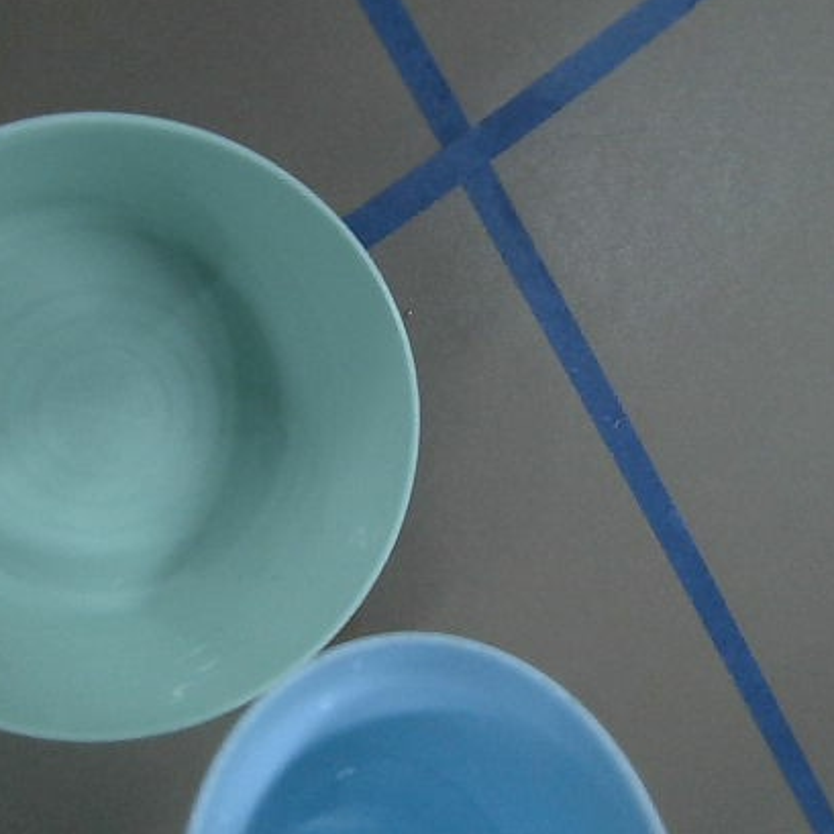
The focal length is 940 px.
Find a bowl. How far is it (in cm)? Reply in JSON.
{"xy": [94, 404], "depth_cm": 21.2}
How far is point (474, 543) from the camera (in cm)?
25.6
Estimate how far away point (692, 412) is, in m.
0.276
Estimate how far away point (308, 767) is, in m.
0.179
